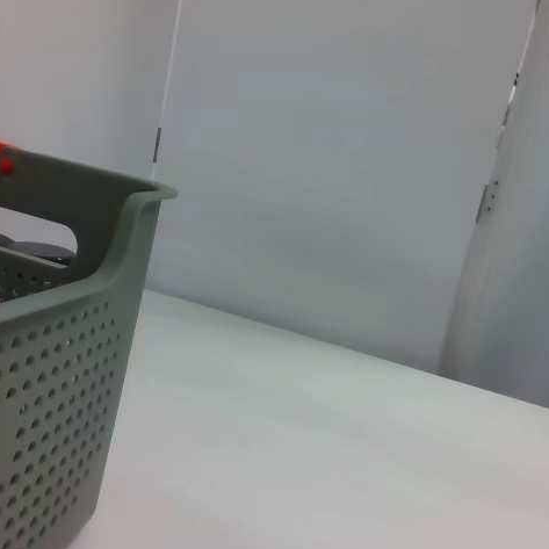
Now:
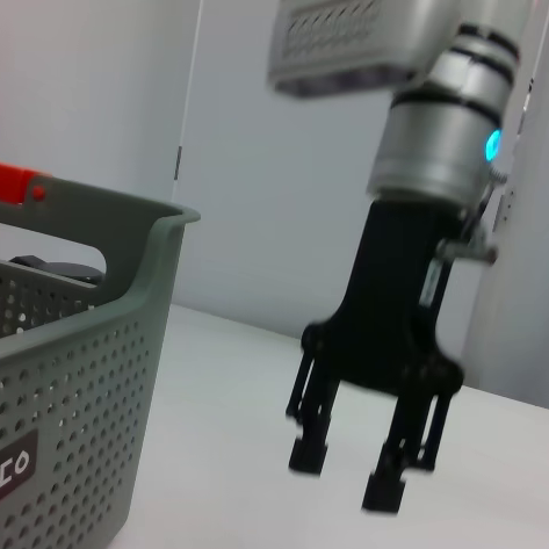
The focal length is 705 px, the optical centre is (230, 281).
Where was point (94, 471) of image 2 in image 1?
[59, 461]
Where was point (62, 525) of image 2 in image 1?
[22, 518]
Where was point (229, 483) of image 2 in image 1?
[202, 474]
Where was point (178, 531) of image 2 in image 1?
[148, 523]
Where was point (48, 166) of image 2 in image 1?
[20, 142]
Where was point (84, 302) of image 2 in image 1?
[53, 283]
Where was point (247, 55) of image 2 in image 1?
[230, 35]
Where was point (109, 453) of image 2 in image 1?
[75, 442]
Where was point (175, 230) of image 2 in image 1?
[150, 206]
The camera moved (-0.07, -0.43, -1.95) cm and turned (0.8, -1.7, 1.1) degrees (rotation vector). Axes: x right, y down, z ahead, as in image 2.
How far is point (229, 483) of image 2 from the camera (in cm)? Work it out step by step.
In image 1: (202, 474)
Lens distortion: small
Without the rotation = (202, 474) rotated by (-0.8, 1.7, -1.1) degrees = (227, 485)
Shift in x = 227 − 229 = -2 px, too small to triangulate
Estimated depth ≈ 50.3 cm
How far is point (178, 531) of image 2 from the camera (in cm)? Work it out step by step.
In image 1: (148, 523)
Lens distortion: small
Without the rotation = (148, 523) rotated by (-0.8, 1.7, -1.1) degrees = (174, 535)
Shift in x = 174 − 178 = -4 px, too small to triangulate
Estimated depth ≈ 43.6 cm
